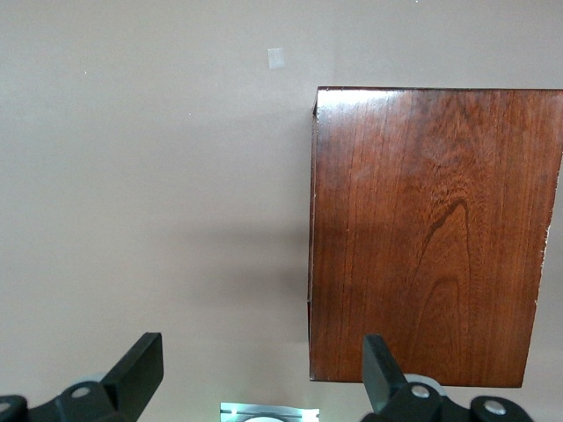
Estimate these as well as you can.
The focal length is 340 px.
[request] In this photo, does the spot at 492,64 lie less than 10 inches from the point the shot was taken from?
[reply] No
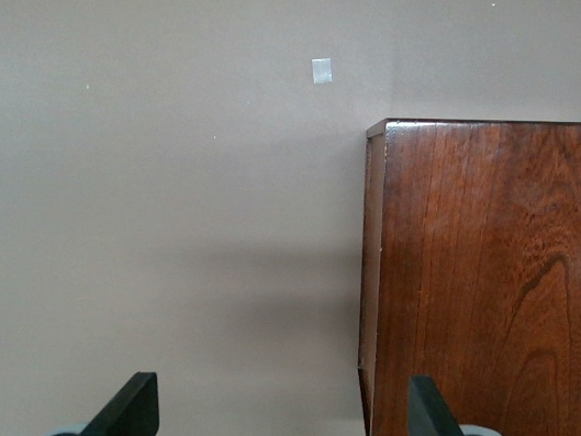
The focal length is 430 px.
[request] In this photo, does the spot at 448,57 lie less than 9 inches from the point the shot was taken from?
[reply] No
